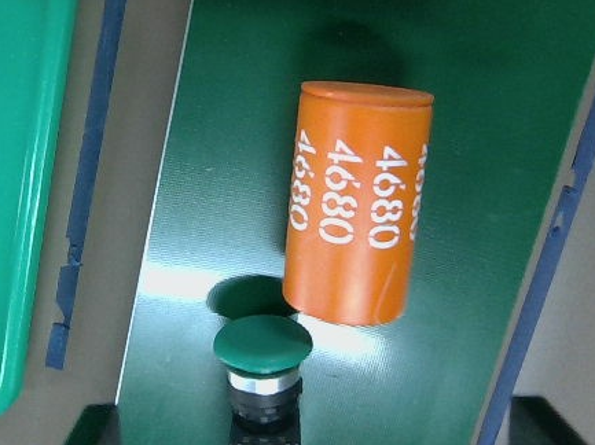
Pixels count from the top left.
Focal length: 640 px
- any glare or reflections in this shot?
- Yes, there's a bright band of reflected light across the middle-lower part of the green surface.
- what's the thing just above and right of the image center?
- orange cylinder marked 4680, looks like a battery cell
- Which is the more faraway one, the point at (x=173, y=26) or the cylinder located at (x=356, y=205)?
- The point at (x=173, y=26) is the more distant one.
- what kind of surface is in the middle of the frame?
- It's a smooth, shiny dark green panel or mat, with grey areas and blue tape strips on either side.
